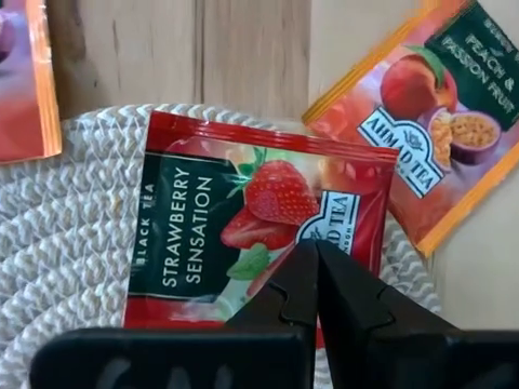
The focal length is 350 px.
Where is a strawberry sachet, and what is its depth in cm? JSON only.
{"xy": [251, 189], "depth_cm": 9.9}
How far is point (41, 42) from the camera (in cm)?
9.9
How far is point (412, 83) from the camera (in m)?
0.111
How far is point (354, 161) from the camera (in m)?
0.102
